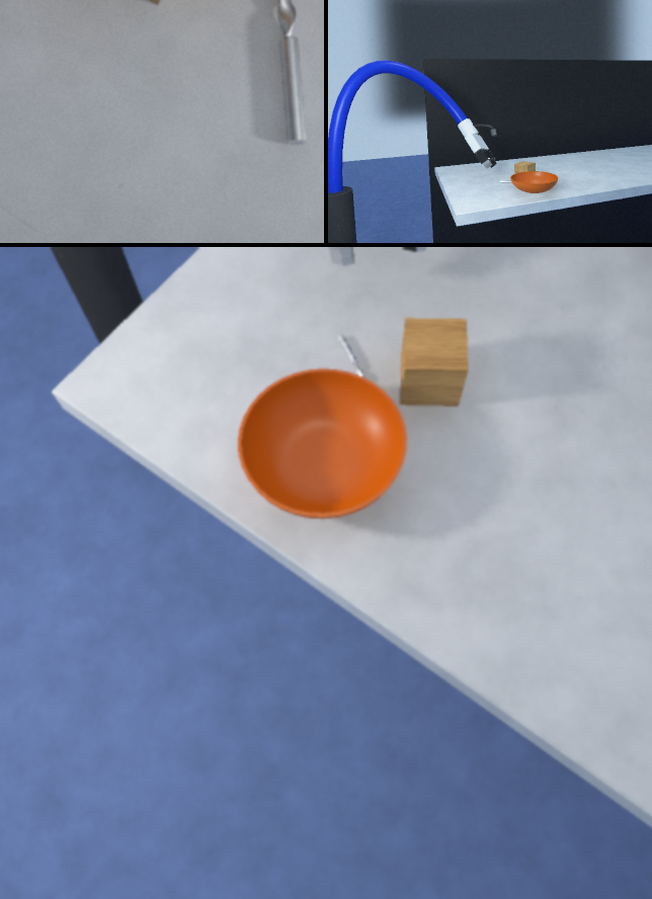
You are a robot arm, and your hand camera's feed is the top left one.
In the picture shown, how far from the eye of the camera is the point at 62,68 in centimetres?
14.0

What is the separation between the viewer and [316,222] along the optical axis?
148mm

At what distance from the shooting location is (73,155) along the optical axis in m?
0.136

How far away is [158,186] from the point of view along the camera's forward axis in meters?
0.139

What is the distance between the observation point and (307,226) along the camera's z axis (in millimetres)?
147

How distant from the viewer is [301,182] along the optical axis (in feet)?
0.491
